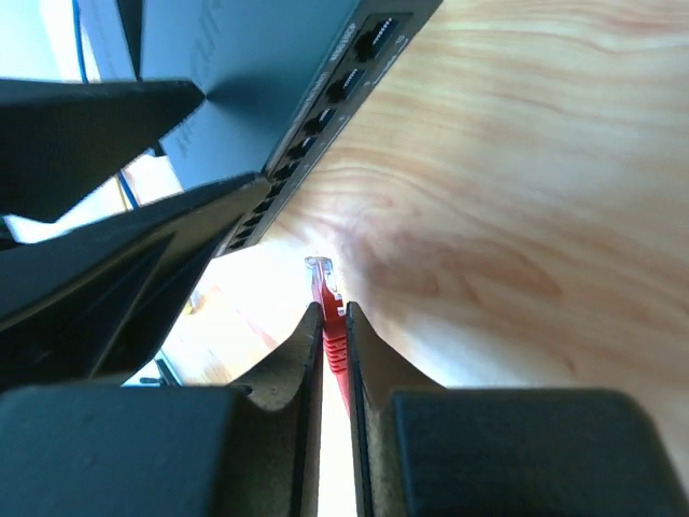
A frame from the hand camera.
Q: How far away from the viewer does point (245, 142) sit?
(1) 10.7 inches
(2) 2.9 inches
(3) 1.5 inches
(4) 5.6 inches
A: 4
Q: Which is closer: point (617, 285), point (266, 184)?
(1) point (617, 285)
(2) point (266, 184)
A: 1
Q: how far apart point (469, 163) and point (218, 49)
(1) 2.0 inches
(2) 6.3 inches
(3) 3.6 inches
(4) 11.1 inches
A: 3
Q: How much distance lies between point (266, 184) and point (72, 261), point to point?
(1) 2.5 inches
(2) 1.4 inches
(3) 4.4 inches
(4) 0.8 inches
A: 1
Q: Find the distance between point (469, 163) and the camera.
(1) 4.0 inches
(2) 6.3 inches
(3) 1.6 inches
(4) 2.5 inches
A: 1
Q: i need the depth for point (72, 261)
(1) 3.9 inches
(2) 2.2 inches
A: 1
